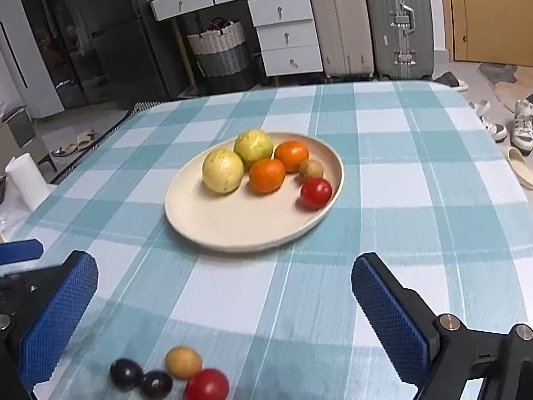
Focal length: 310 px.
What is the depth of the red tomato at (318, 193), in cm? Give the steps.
Real size ≈ 3.1 cm
Endpoints: (300, 193), (332, 193)
Size in pixels = 332 - 300 = 32 px
Depth = focal length × real size / size in pixels = 310 × 3.1 / 32 = 30.0 cm
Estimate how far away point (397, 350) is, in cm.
6.9
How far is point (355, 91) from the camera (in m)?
0.503
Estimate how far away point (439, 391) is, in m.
0.041
